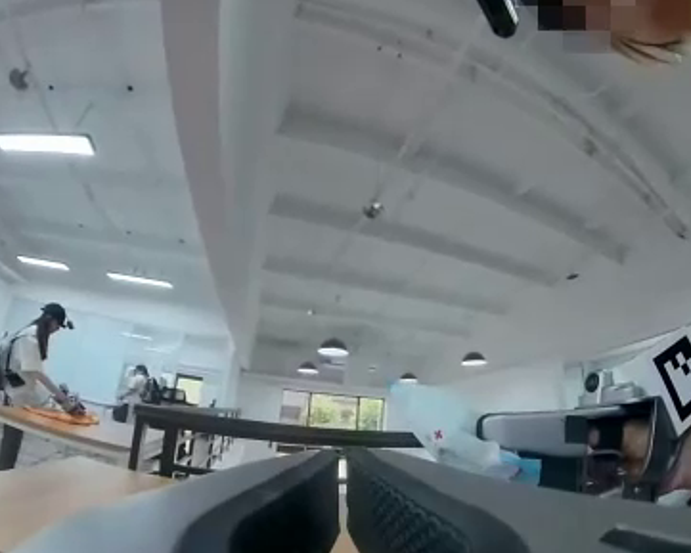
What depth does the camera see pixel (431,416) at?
Close to 0.21 m.
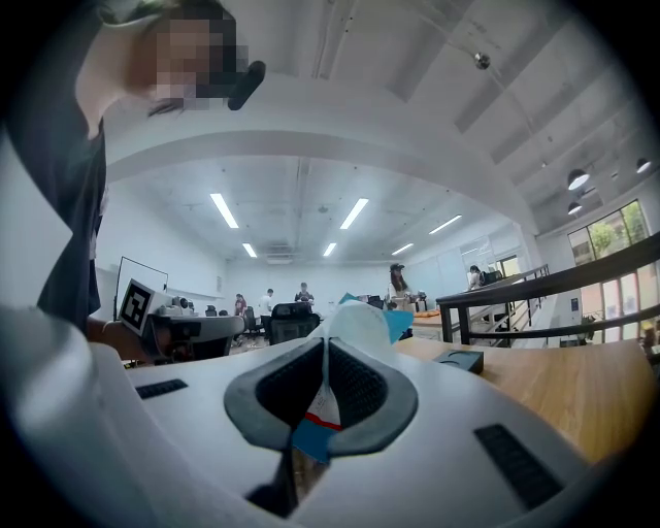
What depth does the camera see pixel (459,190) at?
Close to 1.50 m.
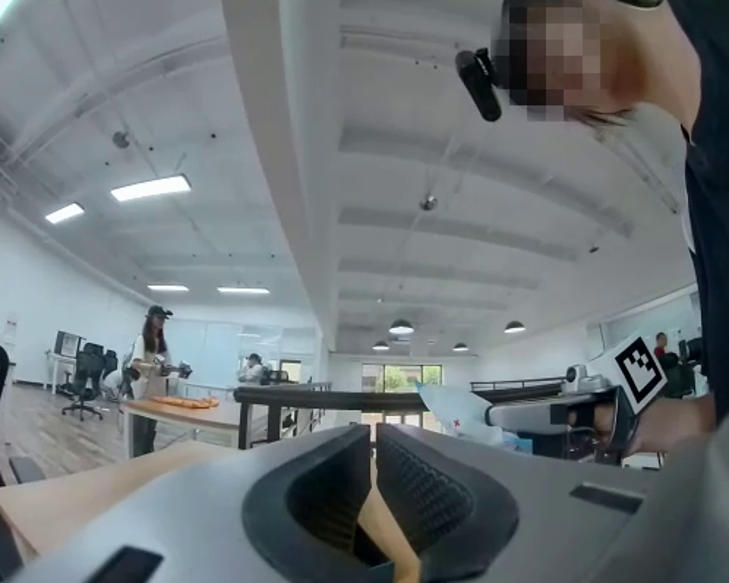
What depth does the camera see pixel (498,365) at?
Close to 5.70 m.
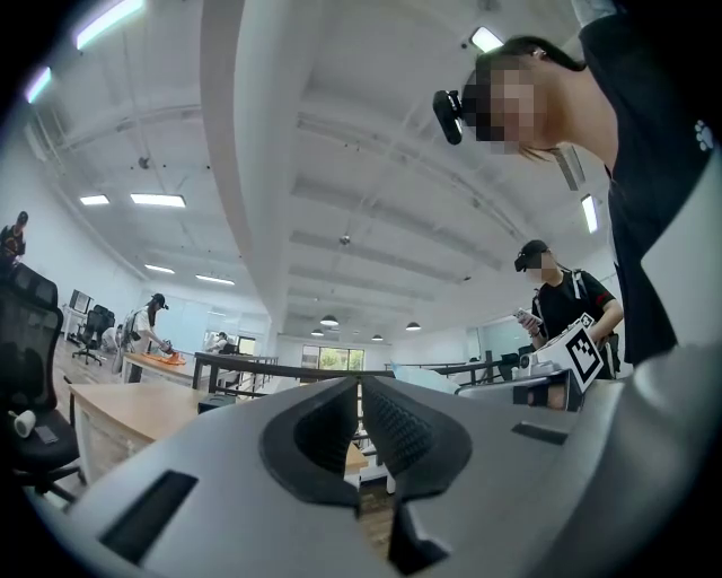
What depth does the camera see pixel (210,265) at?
Close to 4.70 m.
